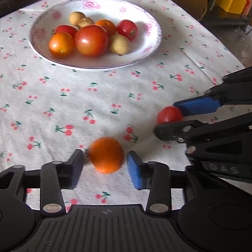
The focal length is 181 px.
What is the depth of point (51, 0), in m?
0.305
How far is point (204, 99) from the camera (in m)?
0.155
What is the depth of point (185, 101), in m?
0.177
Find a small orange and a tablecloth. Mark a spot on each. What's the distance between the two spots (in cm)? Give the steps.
Small orange: pixel (106, 155), depth ≈ 14.0 cm
Tablecloth: pixel (11, 95), depth ≈ 20.2 cm
Difference across the image ≈ 13.2 cm
Depth difference = 20.2 - 14.0 = 6.2 cm
Total distance = sqrt(difference across the image^2 + depth difference^2) = sqrt(13.2^2 + 6.2^2) = 14.6 cm
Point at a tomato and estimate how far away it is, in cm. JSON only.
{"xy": [168, 114], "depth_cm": 17.3}
